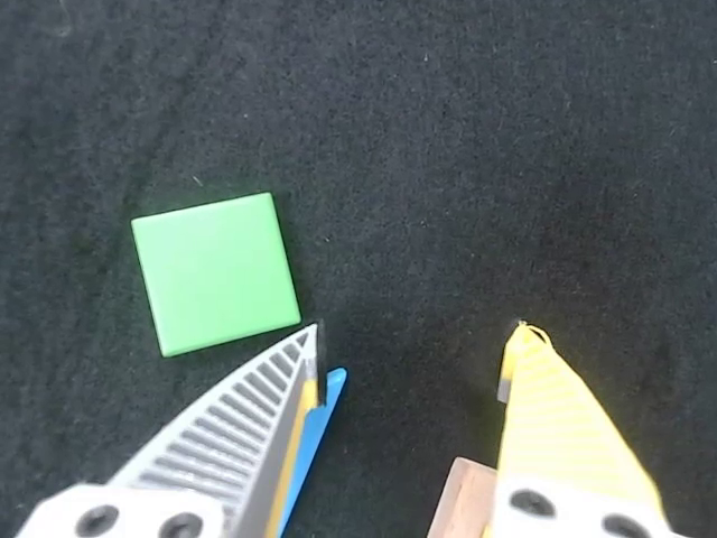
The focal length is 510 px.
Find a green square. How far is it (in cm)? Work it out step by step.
Pixel: (213, 258)
Edges: (147, 288), (284, 256)
Span in pixels = √((284 - 147)² + (288 - 256)²) = 141 px
Real span ≈ 3.4 cm
Depth = focal length · real span / span in pixels = 510 · 3.4 / 141 = 12.3 cm
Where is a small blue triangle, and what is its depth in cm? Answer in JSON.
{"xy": [315, 432], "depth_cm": 13.0}
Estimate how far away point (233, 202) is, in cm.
12.8
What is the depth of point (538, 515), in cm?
7.4
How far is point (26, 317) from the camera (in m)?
0.127
